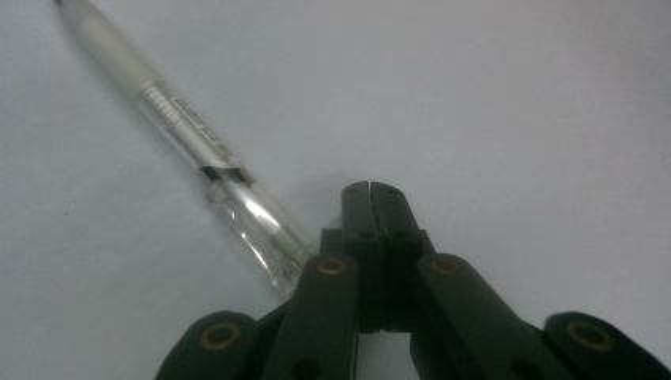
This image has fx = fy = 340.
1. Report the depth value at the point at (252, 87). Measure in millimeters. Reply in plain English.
Approximately 122 mm.
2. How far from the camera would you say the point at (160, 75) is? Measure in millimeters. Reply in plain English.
It's about 116 mm away.
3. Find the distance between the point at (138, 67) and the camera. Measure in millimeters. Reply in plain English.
Estimated at 115 mm.
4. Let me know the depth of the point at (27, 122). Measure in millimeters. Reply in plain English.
Depth: 102 mm.
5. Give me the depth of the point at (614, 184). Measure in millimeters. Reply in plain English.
That's 142 mm.
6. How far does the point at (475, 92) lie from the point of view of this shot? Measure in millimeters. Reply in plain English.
Estimated at 143 mm.
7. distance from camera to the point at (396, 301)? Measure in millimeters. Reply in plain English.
It's roughly 79 mm from the lens.
